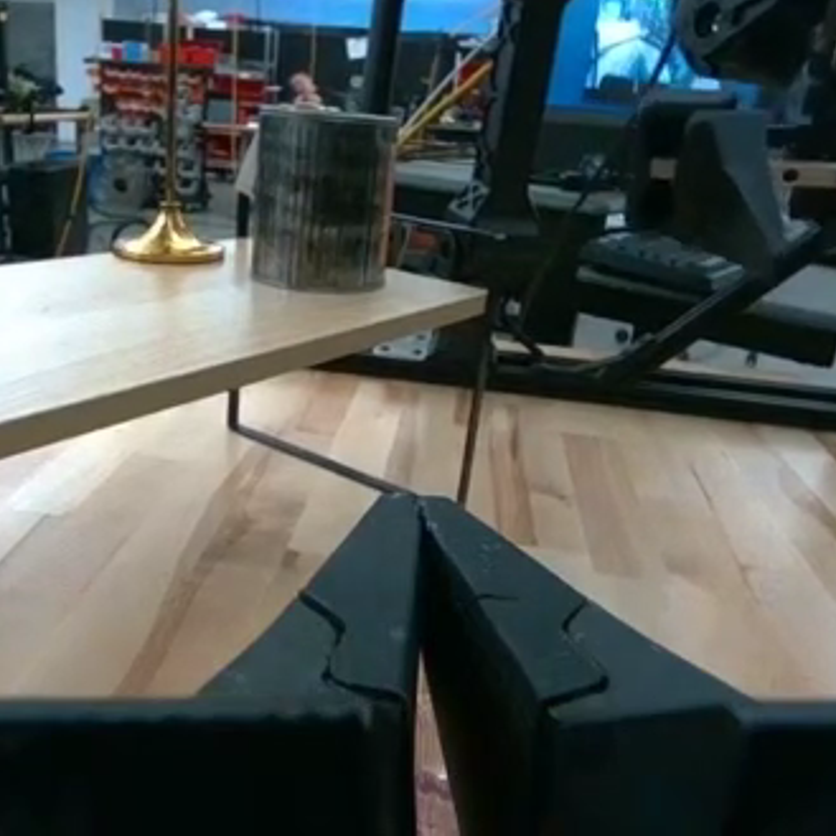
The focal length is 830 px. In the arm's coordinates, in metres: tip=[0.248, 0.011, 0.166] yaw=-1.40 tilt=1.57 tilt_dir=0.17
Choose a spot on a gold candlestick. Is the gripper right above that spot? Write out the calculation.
Gold candlestick: at (168, 242)
Where the gripper would land: below the image
Gap right in the image ≈ -0.104 m
Gap up in the image ≈ 0.345 m
Image right, in the arm's axes = (cos(yaw), sin(yaw)) = (cos(-1.40), sin(-1.40)) = (0.170, -0.985)
Image up, in the arm's axes = (-sin(yaw), cos(yaw)) = (0.985, 0.170)
Move = gap right × image right + gap up × image up = -0.104 × (0.170, -0.985) + 0.345 × (0.985, 0.170) = (0.322, 0.161) m
Goal = tip + move = (0.248, 0.011) + (0.322, 0.161) = (0.570, 0.172) m
Length of the move = √(0.322² + 0.161²) = 0.360 m
Lined up (within 0.02 m)? 0.360 ≥ 0.02, so no
